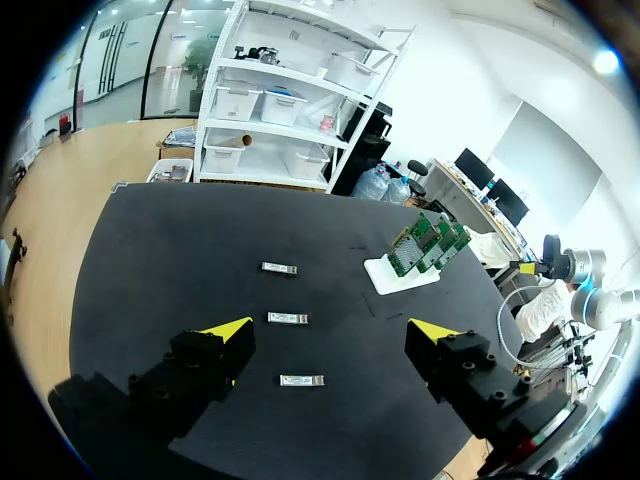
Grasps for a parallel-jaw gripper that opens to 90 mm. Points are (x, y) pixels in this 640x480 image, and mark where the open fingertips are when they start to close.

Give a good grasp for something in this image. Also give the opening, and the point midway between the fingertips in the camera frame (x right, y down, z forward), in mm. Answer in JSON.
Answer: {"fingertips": [[301, 368], [303, 394]], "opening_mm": 35, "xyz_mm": [-35, 172, 222]}

